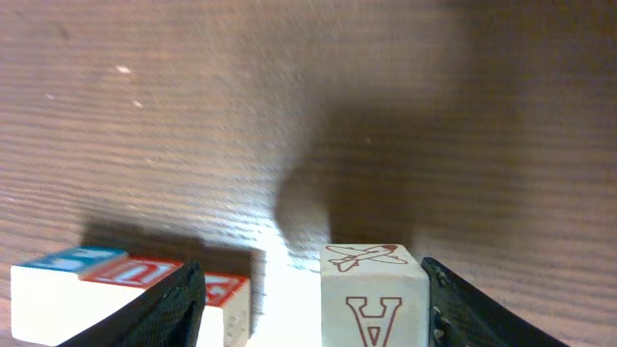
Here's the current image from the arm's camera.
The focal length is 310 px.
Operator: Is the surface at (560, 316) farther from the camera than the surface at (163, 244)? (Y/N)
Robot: N.
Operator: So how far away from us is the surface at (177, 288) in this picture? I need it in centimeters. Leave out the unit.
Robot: 8
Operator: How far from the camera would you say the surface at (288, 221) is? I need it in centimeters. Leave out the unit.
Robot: 13
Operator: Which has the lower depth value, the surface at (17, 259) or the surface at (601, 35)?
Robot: surface at (601, 35)
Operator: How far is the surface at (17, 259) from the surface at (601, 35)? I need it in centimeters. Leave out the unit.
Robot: 28
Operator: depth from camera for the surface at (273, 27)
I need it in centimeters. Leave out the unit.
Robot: 13
